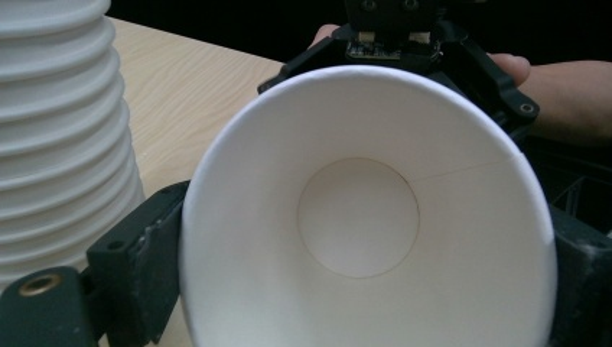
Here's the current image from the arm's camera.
<question>I need to know if the cup seen at (x=361, y=217) is closer than 40 mm to the camera.</question>
<answer>No.</answer>
<question>Could you check if the point at (x=364, y=213) is closer to the camera than 200 mm?</question>
<answer>Yes.</answer>
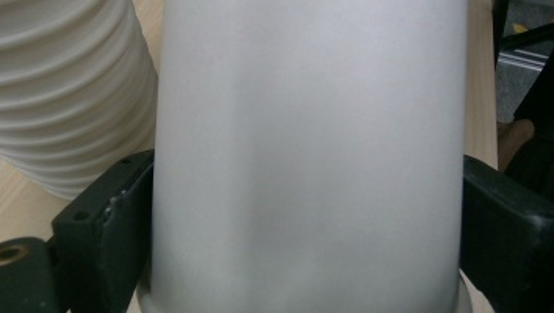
<question>I need to know if the point at (x=362, y=269) is closer than 200 mm to the camera.</question>
<answer>Yes.</answer>
<question>Could you check if the cup seen at (x=305, y=136) is closer to the camera than 100 mm?</question>
<answer>Yes.</answer>
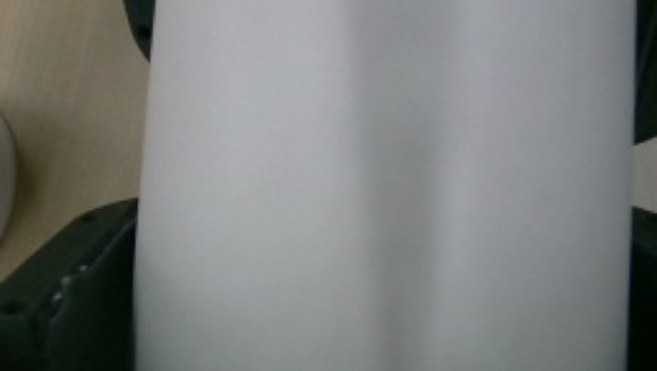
<question>I need to know if the point at (x=562, y=349) is closer than 40 mm to the camera.</question>
<answer>No.</answer>
<question>Could you check if the cup seen at (x=379, y=194) is closer to the camera than 30 mm?</question>
<answer>No.</answer>
